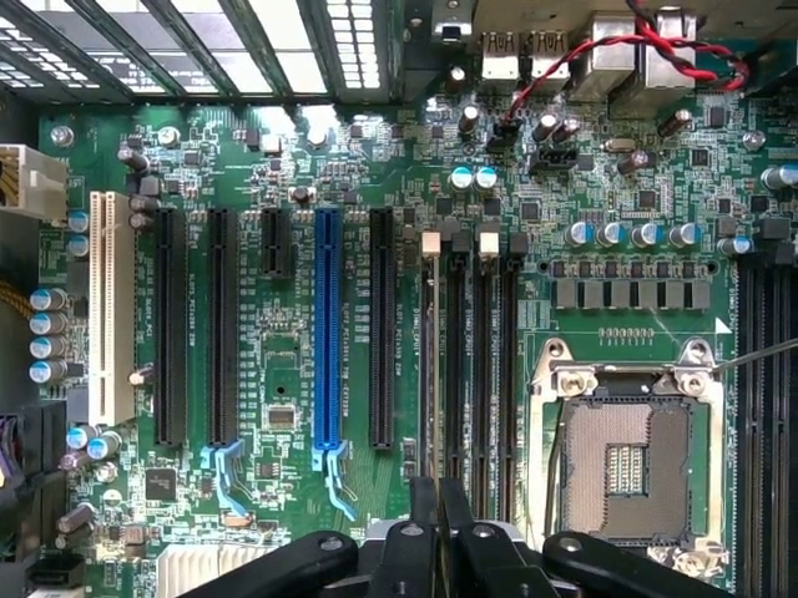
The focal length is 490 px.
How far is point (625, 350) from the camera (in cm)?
19.2
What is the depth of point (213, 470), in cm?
19.3
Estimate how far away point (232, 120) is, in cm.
19.3
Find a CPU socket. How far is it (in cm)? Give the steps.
Location: (624, 455)
Opposite edges: (528, 457), (723, 457)
Span in pixels = 723 - 528 = 195 px
Real span ~ 7.8 cm
Depth = focal length * real span / span in pixels = 490 * 7.8 / 195 = 19.6 cm
